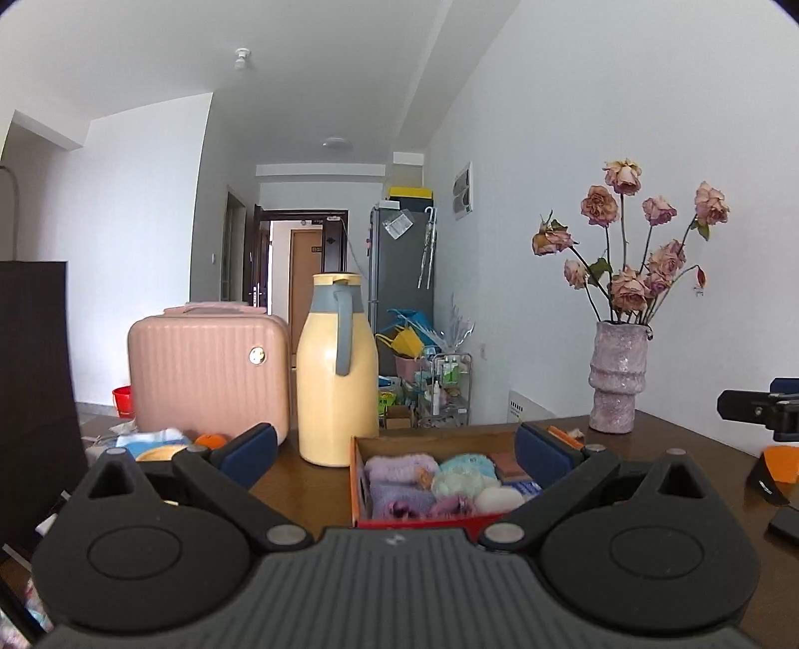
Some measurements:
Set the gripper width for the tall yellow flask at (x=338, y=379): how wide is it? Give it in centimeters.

13 cm

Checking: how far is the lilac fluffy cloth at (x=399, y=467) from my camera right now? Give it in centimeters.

49 cm

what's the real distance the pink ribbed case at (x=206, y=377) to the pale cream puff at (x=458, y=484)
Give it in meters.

0.43 m

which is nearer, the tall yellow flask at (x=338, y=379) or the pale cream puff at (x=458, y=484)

the pale cream puff

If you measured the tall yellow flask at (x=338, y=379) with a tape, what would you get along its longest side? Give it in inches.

12 in

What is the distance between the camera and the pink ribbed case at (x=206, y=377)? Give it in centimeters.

57 cm

